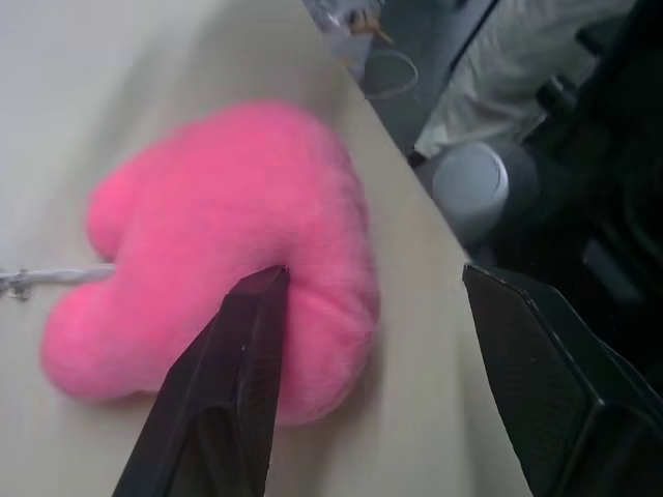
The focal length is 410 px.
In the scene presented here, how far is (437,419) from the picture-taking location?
127 millimetres

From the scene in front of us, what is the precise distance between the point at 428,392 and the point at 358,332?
0.050 m

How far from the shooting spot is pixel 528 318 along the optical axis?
0.234 ft

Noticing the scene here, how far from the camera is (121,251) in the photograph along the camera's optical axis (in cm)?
11.8

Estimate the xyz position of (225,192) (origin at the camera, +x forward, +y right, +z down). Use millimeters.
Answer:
(103, -27, -15)

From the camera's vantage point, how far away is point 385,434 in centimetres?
12.3

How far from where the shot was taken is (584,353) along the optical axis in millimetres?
64

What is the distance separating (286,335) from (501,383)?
0.154 ft

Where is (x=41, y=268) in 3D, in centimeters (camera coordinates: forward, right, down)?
(14.1, -10.1, 0.7)

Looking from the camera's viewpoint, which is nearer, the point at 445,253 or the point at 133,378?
the point at 133,378

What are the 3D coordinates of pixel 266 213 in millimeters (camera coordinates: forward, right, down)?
(99, -16, -9)

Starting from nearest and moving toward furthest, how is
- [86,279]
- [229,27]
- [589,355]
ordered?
[589,355]
[86,279]
[229,27]

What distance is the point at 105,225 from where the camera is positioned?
12.7 cm

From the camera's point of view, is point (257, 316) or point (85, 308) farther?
point (85, 308)

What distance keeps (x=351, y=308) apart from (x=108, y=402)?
8.0cm

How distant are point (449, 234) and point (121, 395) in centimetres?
13.0

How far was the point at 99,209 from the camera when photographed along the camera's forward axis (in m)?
0.128

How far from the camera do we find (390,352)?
0.135 metres

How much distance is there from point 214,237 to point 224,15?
18.9cm

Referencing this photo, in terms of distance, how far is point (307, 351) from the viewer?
9.4cm

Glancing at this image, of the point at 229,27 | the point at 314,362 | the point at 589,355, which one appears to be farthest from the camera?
the point at 229,27
